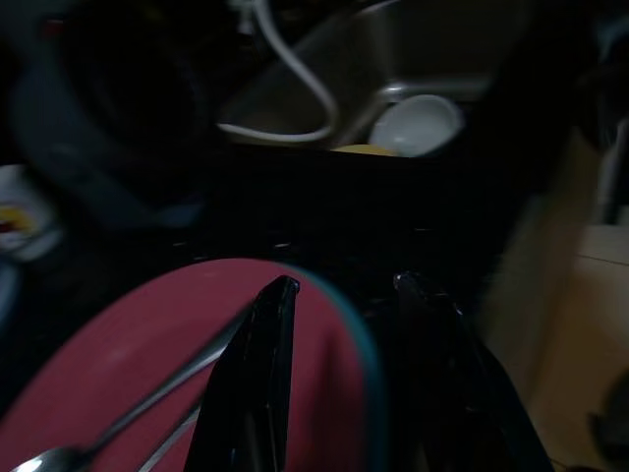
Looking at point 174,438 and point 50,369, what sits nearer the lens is point 174,438.
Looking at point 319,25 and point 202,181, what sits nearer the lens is point 202,181.
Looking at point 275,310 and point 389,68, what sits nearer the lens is point 275,310.
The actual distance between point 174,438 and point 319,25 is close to 26.3 inches.
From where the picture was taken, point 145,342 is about 10.1 inches away.
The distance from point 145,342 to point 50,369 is 2.4 inches.
